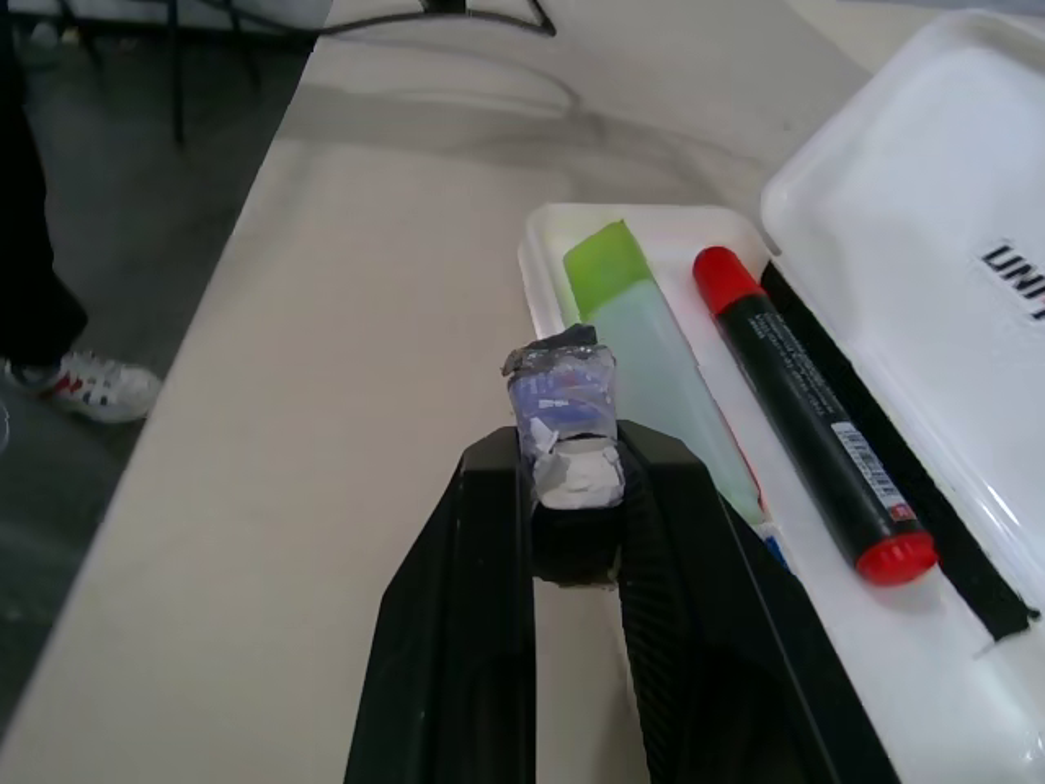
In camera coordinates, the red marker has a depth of 0.15 m.
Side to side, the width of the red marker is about 0.02 m.
